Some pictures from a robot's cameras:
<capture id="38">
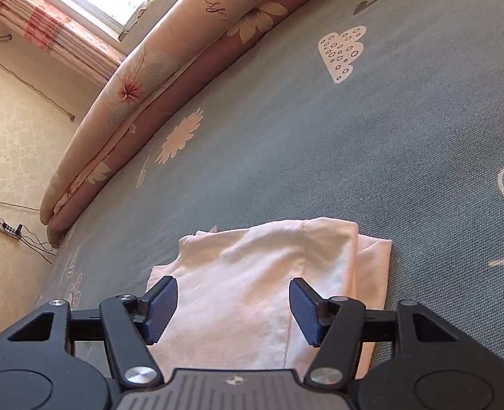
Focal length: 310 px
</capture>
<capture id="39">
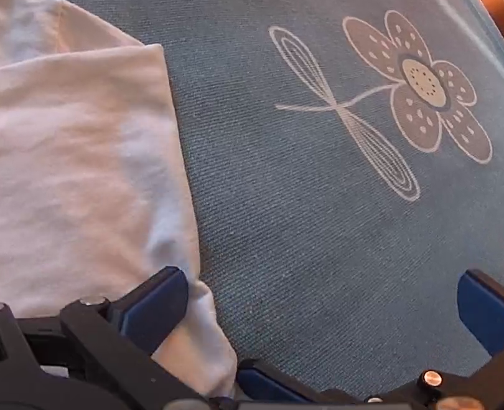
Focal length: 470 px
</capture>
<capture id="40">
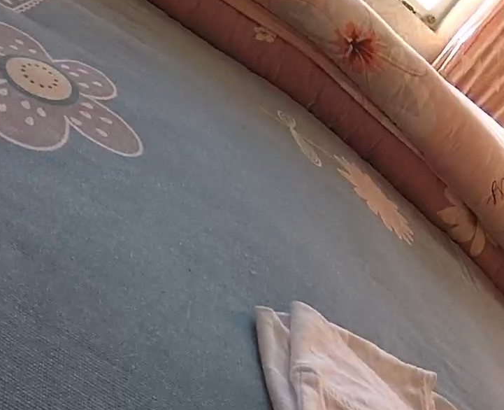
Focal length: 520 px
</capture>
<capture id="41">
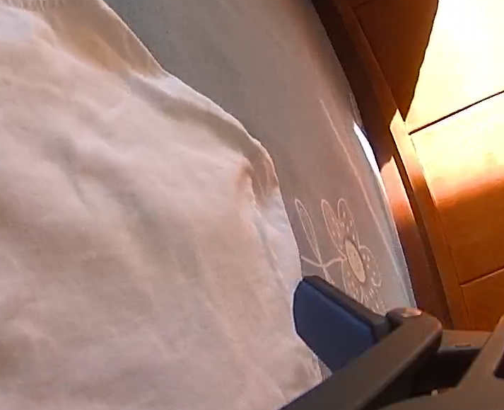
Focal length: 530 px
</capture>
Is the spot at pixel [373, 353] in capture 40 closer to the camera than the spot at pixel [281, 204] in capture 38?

no

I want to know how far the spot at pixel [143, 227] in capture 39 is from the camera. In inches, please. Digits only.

6.0

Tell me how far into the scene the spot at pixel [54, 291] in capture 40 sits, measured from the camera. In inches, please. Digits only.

8.0

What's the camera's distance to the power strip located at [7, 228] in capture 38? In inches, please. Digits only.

61.1

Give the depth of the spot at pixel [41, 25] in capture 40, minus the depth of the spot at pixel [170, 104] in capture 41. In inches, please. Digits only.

7.3

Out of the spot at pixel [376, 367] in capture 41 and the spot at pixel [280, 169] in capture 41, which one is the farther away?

spot at pixel [280, 169] in capture 41

